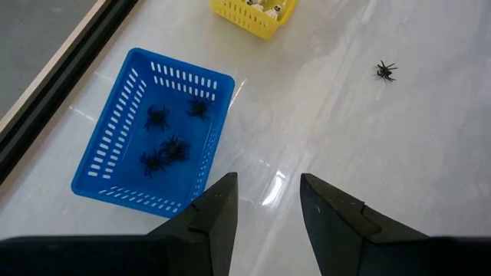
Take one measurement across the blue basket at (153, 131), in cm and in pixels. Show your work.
True size ≈ 15.4 cm
Opposite edges: (131, 208), (176, 60)
Apparent size = √((176 − 131)² + (208 − 60)²) = 155 px
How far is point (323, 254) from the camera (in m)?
0.082
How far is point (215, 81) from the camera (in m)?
0.271
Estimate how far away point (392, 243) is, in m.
0.050
